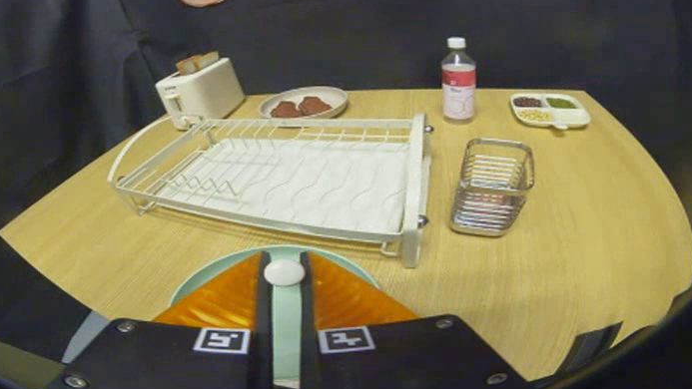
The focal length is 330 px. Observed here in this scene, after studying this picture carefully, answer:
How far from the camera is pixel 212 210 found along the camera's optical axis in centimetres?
37.7

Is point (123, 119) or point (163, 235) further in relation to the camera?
point (123, 119)

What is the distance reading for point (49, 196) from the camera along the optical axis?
0.493 metres

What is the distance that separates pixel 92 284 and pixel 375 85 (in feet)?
2.476

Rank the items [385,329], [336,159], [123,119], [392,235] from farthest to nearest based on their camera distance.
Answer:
[123,119]
[336,159]
[392,235]
[385,329]

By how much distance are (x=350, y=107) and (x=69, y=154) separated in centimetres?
99.3

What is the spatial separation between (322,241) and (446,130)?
330 mm

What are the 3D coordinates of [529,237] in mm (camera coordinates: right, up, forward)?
(205, -62, 321)

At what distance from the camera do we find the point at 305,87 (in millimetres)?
821

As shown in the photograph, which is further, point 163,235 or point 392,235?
point 163,235

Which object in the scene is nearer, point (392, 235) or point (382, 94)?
point (392, 235)

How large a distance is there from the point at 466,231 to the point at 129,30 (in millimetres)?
1194

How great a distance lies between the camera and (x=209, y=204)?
1.430ft

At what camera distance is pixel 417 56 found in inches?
27.09

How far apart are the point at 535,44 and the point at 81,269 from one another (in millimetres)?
984

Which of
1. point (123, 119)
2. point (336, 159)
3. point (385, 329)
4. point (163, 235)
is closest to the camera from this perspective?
point (385, 329)

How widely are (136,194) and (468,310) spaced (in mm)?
451

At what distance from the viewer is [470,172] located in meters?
0.378

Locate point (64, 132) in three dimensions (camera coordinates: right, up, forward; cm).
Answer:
(-96.2, 21.1, 80.2)

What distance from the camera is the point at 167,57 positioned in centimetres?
89.0

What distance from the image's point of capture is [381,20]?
0.652 m

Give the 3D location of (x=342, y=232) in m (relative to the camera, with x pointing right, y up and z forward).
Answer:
(-0.003, -0.042, 0.311)

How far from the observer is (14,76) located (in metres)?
0.559
